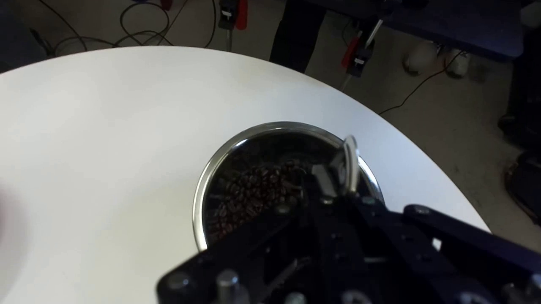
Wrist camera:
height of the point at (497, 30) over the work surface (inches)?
Approx. 3.8 inches
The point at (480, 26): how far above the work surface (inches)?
Approx. 3.8 inches
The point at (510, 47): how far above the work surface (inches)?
Approx. 3.8 inches
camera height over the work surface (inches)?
Approx. 15.3 inches
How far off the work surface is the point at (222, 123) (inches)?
Approx. 0.0 inches
